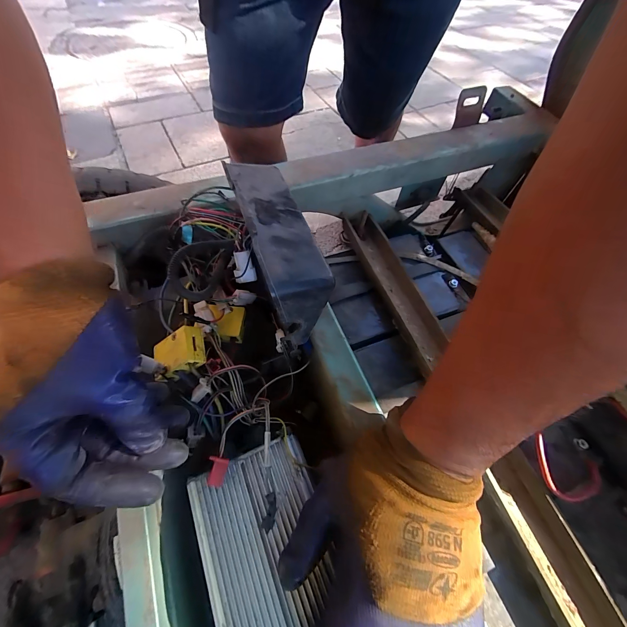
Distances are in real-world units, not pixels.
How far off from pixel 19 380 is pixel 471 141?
1.836 ft

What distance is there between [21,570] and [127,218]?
733 millimetres

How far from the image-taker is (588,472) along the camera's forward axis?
0.961 feet

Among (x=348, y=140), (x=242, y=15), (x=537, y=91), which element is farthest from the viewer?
(x=537, y=91)

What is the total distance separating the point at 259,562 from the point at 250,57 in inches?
23.46

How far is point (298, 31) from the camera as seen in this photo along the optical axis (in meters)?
0.413

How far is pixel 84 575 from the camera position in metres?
0.329

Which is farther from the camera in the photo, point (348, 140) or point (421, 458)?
point (348, 140)

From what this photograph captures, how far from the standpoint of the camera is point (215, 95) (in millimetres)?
450

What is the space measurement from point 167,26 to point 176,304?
8.172 ft

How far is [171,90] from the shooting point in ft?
4.974

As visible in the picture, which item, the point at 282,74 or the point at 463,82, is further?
the point at 463,82

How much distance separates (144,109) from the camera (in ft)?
4.667

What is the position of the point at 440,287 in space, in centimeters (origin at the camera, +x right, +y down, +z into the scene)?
(18.1, -3.7, 40.7)

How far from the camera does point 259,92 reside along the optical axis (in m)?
0.448

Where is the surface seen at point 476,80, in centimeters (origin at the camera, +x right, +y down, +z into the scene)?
(99.9, -142.8, 174.9)

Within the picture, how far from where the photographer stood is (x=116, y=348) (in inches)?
6.76

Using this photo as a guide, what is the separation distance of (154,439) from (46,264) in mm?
125

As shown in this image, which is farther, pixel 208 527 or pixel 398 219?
pixel 398 219

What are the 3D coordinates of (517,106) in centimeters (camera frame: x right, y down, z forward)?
(34.5, -35.1, 48.2)

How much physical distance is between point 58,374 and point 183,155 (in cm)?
135.2

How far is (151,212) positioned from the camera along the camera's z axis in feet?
1.078

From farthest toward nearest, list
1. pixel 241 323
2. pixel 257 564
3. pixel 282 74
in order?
pixel 282 74
pixel 241 323
pixel 257 564
